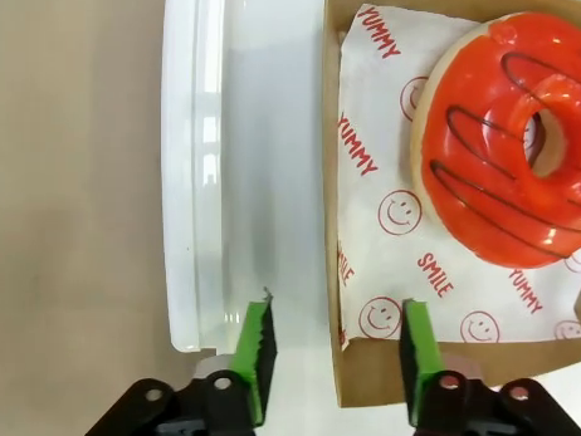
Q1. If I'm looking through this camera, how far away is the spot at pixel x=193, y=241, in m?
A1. 0.145m from the camera.

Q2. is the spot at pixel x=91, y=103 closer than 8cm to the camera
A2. No

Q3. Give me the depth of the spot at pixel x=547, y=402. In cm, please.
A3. Close to 9.0cm.

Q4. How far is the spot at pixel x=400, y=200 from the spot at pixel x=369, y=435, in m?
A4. 0.111m

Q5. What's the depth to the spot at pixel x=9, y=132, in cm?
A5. It's 15.7cm away.

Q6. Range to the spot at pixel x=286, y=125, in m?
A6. Its depth is about 0.154m.

